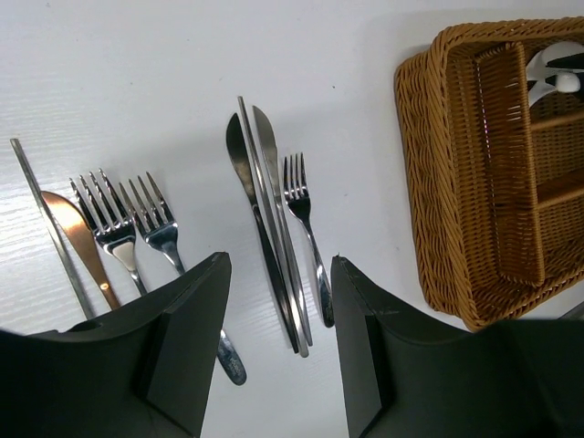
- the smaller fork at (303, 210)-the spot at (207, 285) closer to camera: the spot at (207, 285)
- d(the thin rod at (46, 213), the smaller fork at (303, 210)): 192 millimeters
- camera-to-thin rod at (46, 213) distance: 235 millimeters
